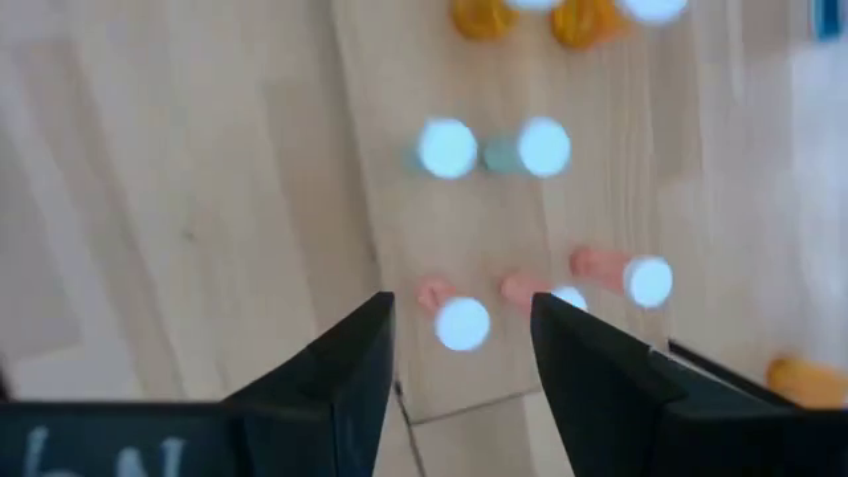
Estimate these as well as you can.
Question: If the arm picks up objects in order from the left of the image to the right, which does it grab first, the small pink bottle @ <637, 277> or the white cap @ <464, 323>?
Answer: the white cap

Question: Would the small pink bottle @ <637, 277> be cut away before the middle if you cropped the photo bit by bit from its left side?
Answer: no

